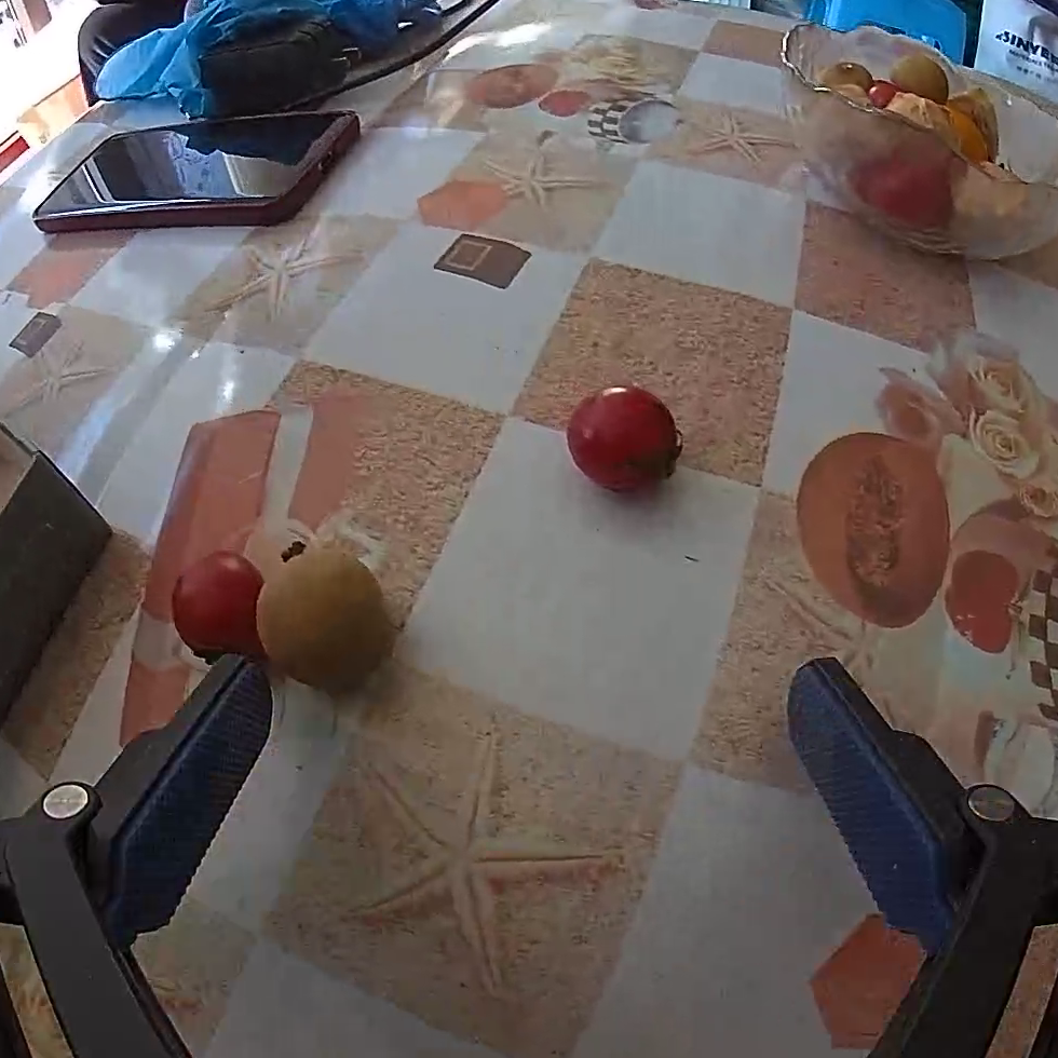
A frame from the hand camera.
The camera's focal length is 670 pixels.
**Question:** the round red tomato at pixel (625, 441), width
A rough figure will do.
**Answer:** 2cm

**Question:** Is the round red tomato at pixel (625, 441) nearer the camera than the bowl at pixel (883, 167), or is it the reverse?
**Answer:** The round red tomato

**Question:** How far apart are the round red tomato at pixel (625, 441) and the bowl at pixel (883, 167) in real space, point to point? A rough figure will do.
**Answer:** 14cm

